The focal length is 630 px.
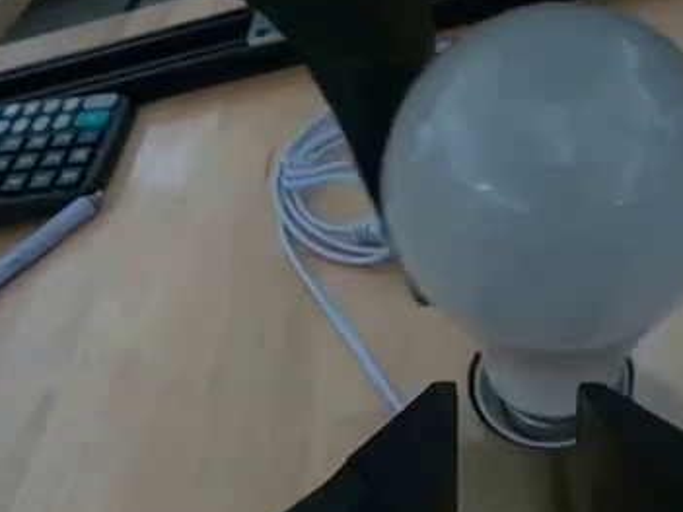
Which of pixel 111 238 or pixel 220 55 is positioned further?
pixel 220 55

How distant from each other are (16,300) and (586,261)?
36.4 centimetres

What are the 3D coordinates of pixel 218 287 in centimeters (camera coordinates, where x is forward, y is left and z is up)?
(33.2, 6.0, -1.6)

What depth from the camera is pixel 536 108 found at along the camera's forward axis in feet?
0.281

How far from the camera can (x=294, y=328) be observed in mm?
294

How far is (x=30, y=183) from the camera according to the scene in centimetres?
43.1

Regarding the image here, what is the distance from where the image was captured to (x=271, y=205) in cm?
36.5

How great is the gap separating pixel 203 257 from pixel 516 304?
0.279 metres

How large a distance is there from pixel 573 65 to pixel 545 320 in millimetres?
37

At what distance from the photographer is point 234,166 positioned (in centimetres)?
40.4

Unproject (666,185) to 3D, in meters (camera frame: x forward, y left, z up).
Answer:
(0.081, -0.045, 0.010)

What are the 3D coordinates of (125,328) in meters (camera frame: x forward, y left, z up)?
(0.333, 0.105, -0.036)

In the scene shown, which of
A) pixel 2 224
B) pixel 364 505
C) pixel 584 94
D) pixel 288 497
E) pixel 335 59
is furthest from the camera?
pixel 2 224

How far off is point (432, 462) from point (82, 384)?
10.94 inches

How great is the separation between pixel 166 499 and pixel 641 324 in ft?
0.705

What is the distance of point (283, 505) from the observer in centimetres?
23.4

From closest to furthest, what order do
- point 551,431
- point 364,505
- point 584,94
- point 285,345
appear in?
point 364,505, point 584,94, point 551,431, point 285,345

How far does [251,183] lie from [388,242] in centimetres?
11.3

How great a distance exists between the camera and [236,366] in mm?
289

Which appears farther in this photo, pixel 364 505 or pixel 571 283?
pixel 571 283

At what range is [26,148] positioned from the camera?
0.457 m

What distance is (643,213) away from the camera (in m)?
0.082

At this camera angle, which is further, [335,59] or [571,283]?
[335,59]
